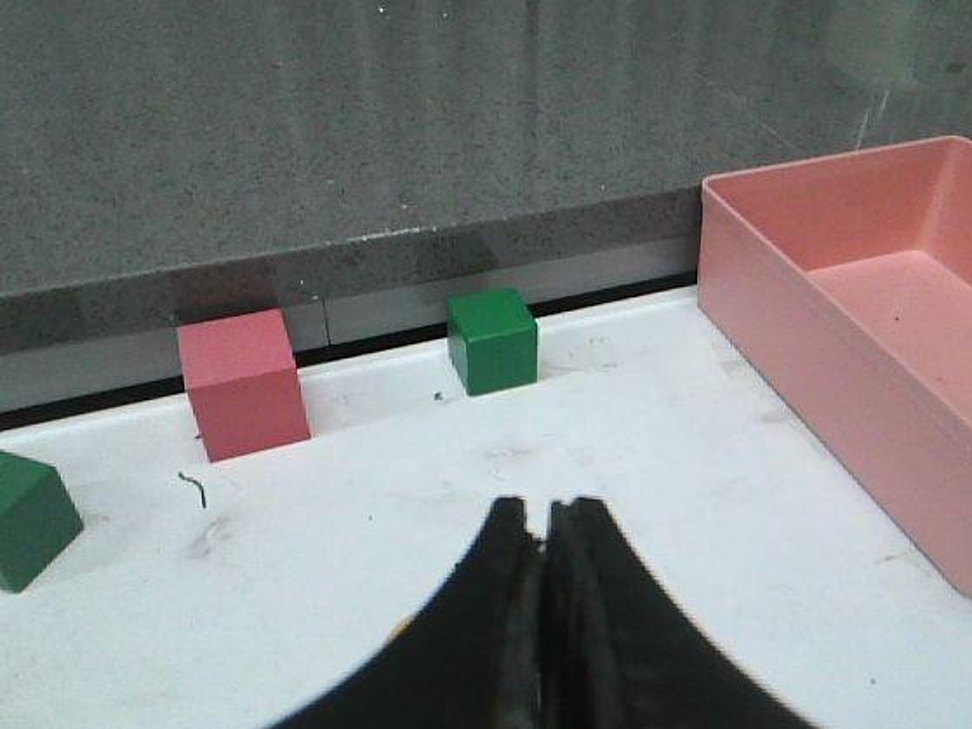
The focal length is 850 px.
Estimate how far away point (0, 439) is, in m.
0.515
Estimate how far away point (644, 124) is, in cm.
67.8
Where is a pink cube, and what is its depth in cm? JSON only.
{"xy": [237, 359], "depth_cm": 49.0}
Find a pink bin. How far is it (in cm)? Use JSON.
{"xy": [917, 291], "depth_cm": 67.2}
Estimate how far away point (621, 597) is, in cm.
9.1
